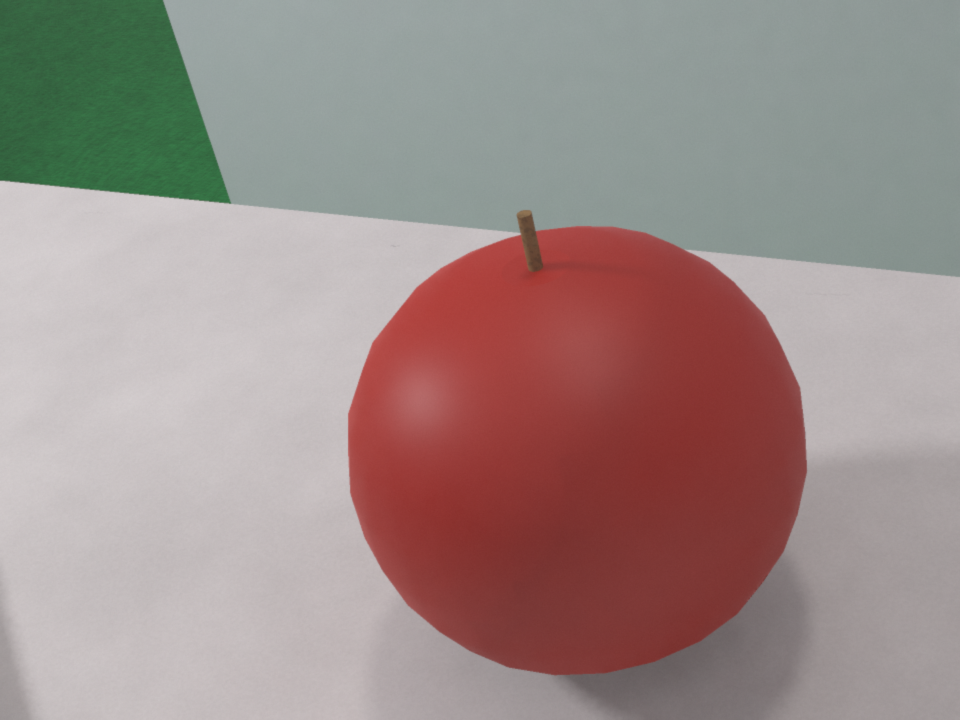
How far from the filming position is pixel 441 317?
0.24m

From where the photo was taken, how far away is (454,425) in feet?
0.76

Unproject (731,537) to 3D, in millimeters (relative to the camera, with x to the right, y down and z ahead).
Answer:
(40, 28, 235)

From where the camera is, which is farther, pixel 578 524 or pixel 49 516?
pixel 49 516

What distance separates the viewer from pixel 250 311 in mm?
410

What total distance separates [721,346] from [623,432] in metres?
0.02

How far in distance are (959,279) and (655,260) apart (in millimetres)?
133

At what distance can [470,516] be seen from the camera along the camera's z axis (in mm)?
231

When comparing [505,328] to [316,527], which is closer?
[505,328]

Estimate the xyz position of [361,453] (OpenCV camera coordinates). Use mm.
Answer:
(-20, 16, 249)

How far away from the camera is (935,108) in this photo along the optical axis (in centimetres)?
69.2

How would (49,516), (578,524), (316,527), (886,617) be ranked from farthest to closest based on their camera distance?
(49,516) > (316,527) > (886,617) > (578,524)

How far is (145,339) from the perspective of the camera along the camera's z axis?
0.41m

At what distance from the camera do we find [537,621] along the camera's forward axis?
23.6 cm

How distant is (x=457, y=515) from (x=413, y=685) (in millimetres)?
59

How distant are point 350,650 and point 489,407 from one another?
0.265 ft

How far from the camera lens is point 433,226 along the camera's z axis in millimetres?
430

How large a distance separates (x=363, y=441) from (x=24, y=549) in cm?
12.7

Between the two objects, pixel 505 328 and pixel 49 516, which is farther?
pixel 49 516

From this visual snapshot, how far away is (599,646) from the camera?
240 millimetres

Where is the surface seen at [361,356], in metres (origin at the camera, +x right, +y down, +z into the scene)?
(-0.030, -0.001, 0.379)

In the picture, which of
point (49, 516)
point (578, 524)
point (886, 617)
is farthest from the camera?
point (49, 516)
